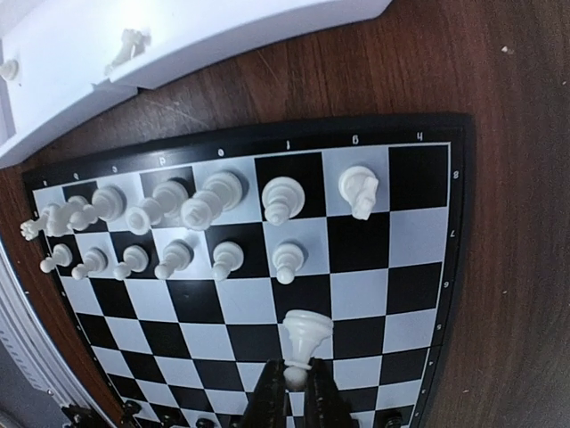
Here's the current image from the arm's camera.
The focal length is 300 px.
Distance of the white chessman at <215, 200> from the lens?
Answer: 11.8 centimeters.
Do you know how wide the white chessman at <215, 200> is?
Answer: 1.3 centimeters.
